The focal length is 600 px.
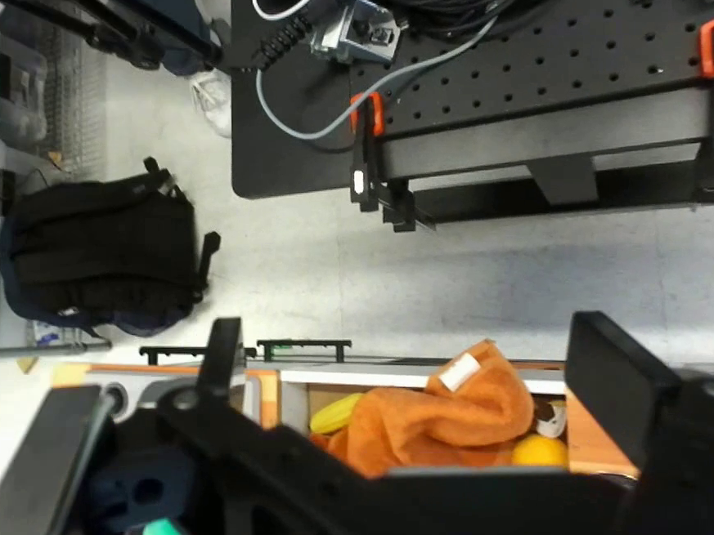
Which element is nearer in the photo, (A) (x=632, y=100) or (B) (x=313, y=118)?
(A) (x=632, y=100)

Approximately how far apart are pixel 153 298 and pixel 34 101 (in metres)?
0.729

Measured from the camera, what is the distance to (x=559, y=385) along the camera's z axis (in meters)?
0.627

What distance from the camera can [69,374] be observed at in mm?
871

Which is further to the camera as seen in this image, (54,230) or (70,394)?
(54,230)

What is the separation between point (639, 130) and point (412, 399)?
354mm

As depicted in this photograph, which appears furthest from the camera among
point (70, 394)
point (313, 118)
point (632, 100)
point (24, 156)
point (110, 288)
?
point (24, 156)

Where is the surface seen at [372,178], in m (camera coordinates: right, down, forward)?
(0.013, -0.078, 0.530)

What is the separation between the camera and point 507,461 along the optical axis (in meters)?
0.666

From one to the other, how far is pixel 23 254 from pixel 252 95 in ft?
2.982

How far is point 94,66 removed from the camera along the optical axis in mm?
1740

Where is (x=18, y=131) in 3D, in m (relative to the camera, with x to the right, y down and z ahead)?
(-0.890, -0.360, 1.524)

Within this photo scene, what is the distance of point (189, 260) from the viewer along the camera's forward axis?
138.2 cm

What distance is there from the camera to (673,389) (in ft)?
0.379

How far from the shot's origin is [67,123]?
5.597 ft

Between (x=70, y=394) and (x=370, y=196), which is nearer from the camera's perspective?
(x=70, y=394)

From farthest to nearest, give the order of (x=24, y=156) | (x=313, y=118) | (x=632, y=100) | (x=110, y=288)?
1. (x=24, y=156)
2. (x=110, y=288)
3. (x=313, y=118)
4. (x=632, y=100)

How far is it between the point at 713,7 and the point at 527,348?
0.832 meters

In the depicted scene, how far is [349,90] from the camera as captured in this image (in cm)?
56.2

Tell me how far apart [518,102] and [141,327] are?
3.635 feet

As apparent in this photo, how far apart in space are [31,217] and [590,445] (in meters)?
1.194

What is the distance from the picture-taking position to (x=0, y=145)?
146.5 cm

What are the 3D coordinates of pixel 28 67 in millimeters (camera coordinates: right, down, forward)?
(-893, -546, 1580)
